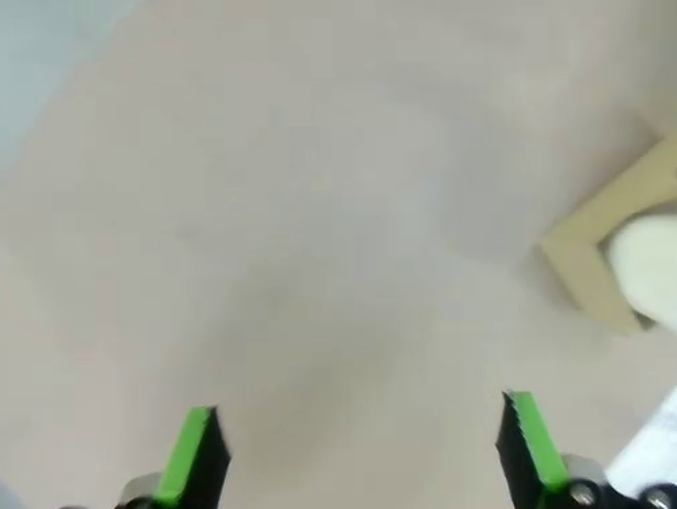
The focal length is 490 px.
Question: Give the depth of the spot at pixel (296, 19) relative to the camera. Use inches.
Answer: roughly 15in

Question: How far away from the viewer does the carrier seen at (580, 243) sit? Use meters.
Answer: roughly 0.32m

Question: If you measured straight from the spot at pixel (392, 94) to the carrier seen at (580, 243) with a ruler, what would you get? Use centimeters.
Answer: roughly 18cm

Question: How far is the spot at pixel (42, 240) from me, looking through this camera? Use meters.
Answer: roughly 0.37m

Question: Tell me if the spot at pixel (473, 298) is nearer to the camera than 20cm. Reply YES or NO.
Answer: NO

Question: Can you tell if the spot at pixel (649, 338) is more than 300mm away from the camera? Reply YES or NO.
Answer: YES

